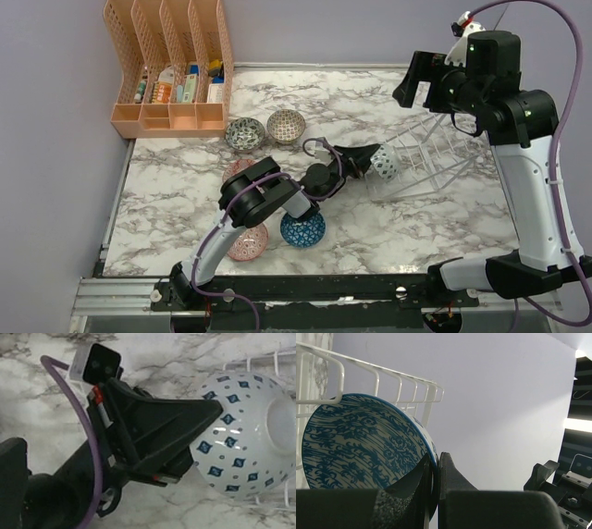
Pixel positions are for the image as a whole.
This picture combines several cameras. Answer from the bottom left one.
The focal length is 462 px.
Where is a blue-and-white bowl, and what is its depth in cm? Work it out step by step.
Location: (249, 434)
Edges: (240, 499), (256, 373)
Size in the image = √((256 − 240)² + (499 − 373)²) = 127 px
Physical size ≈ 10.9 cm
Distance from the camera = focal length × physical size / size in the image = 462 × 10.9 / 127 = 39.7 cm
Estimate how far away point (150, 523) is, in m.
0.531
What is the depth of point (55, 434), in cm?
57.5
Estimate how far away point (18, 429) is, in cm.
59.0
